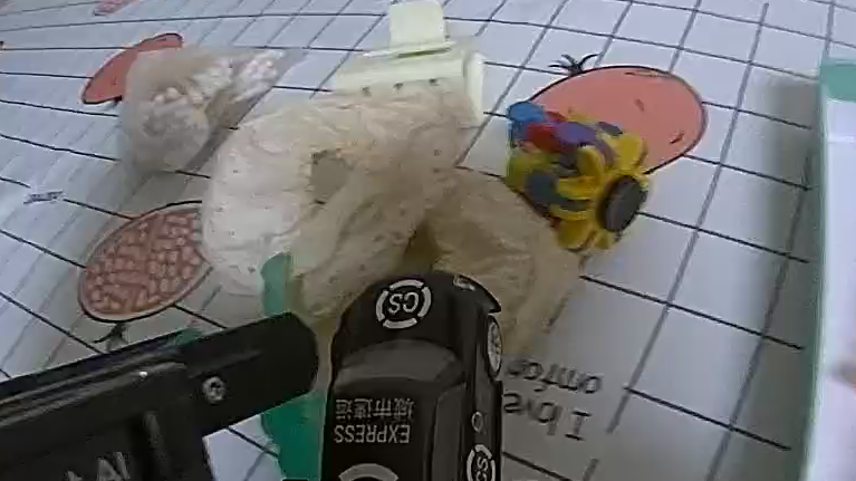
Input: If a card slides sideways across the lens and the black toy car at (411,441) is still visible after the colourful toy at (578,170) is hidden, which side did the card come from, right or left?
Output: right
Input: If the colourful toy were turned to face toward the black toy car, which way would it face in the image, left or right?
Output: left
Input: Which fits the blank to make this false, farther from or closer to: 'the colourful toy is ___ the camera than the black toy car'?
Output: closer to
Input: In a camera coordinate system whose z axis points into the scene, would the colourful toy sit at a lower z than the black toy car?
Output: no
